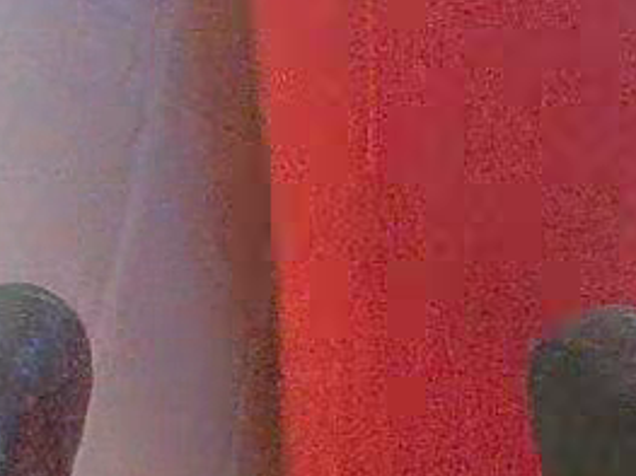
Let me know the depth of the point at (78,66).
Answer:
~30 centimeters.
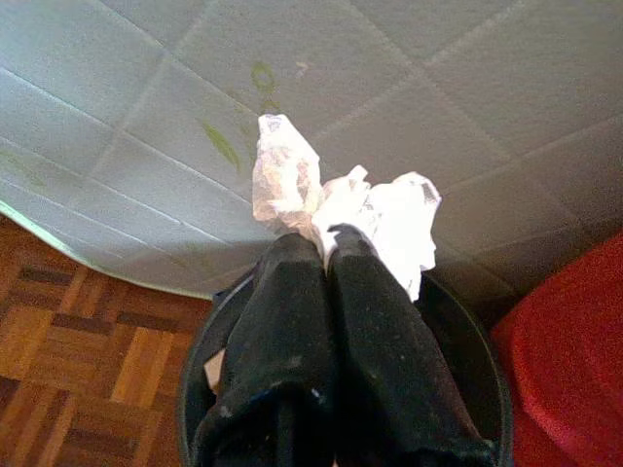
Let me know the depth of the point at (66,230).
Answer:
~54 centimeters.
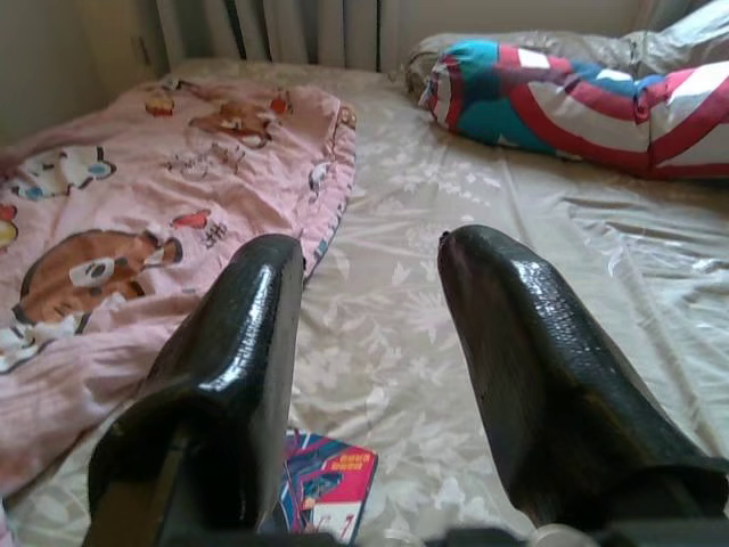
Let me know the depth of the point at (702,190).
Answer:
~88 centimeters.
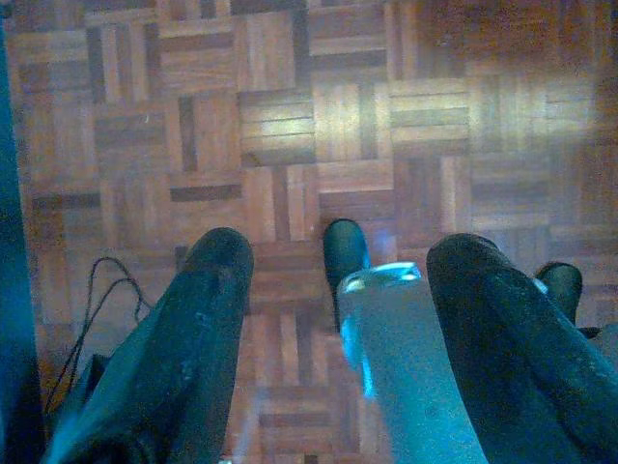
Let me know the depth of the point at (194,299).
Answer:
~7 centimeters.
